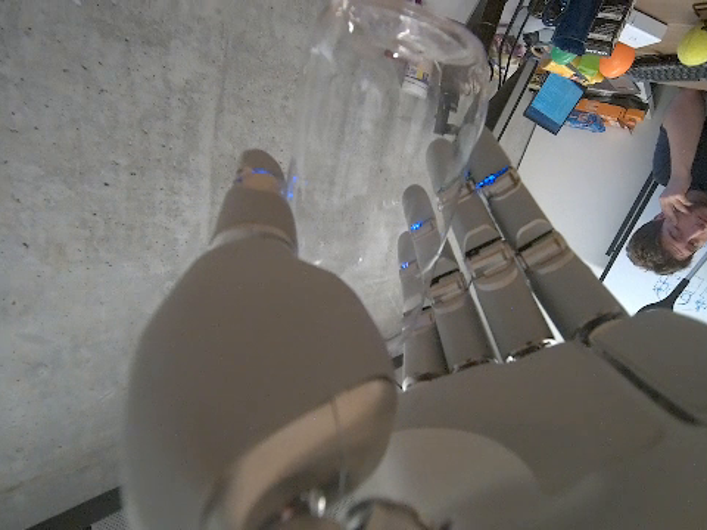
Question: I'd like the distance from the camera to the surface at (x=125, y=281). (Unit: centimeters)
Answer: 91.7 cm

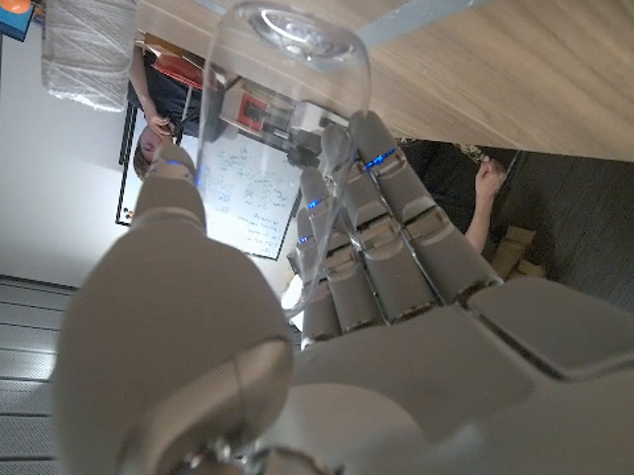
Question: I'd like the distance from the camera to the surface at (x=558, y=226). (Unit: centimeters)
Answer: 138.4 cm

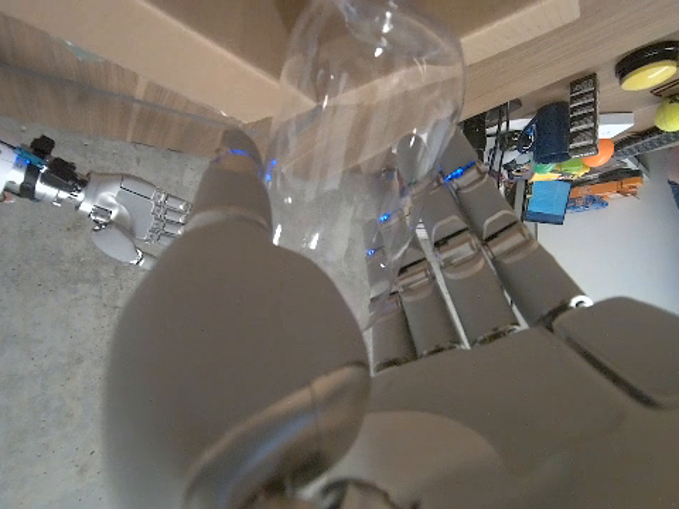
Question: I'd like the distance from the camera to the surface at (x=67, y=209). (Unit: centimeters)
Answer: 69.2 cm

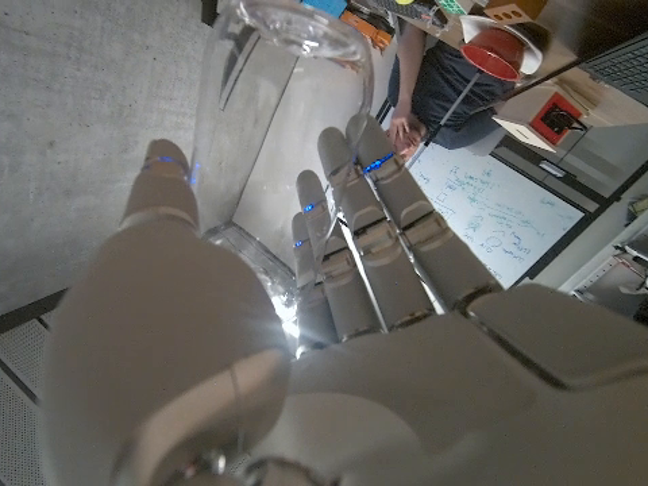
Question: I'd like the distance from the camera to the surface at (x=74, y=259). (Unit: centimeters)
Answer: 127.8 cm

